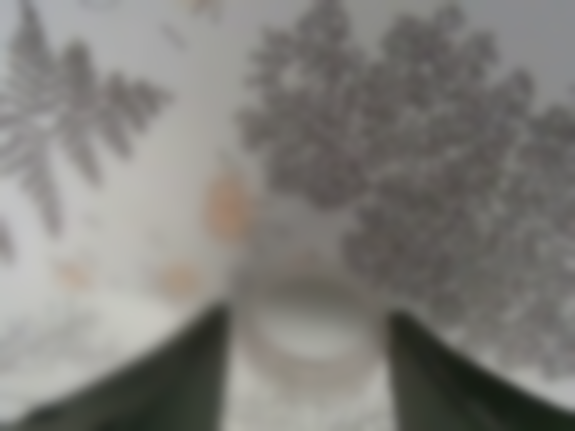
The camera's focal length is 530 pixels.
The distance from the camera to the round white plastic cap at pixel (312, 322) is 14.9 cm.
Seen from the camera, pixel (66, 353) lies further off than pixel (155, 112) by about 3.1 cm.
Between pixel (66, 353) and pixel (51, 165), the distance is 6.1 cm.
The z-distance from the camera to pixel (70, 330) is 16.3 cm.
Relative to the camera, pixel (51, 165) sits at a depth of 14.4 cm.
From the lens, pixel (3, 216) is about 15.1 cm away.
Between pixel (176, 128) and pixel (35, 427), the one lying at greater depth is pixel (176, 128).
